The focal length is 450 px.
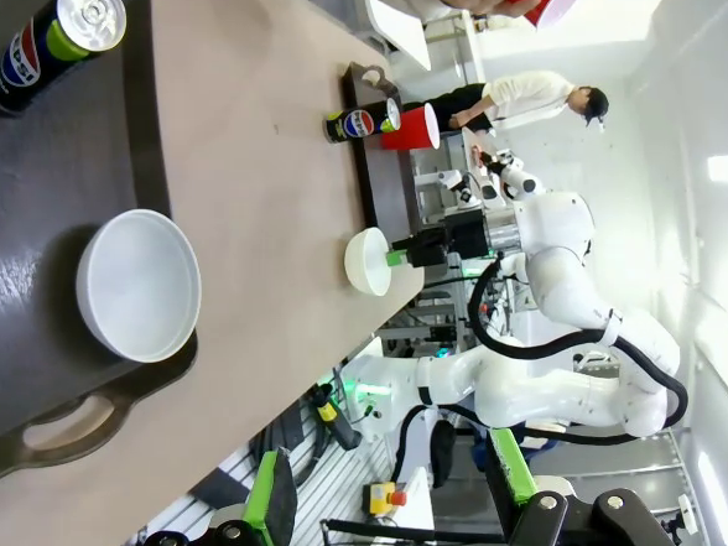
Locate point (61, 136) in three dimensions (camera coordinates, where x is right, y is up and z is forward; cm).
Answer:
(-24.4, 11.3, 29.5)

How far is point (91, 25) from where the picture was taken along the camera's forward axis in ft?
0.669

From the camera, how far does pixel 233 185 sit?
552 millimetres

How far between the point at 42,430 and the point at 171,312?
6.17 inches

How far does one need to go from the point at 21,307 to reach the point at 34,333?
0.073ft

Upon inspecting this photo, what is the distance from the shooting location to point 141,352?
1.092 feet

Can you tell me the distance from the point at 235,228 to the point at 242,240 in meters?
0.019

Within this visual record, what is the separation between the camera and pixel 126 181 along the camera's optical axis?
36.6cm

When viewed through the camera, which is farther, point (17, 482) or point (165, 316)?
point (165, 316)

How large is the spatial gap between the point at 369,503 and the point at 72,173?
3.919 ft

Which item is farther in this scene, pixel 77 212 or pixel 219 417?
pixel 219 417

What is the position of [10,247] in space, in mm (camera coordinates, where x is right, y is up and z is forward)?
(-256, 21, 254)

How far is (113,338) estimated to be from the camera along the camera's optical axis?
31.5 centimetres

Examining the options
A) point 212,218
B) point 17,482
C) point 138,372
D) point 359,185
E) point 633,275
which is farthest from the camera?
point 633,275

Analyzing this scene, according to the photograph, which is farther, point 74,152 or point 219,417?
point 219,417

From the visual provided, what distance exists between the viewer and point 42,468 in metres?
0.265

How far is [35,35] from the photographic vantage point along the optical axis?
0.190 meters

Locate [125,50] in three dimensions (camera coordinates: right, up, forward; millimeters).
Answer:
(-224, 214, 348)

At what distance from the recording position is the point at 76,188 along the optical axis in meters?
0.313

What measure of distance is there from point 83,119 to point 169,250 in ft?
0.467

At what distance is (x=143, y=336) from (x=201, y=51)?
361 mm

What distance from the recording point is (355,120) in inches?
30.13

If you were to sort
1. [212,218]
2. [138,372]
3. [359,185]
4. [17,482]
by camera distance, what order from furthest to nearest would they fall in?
[359,185]
[212,218]
[138,372]
[17,482]
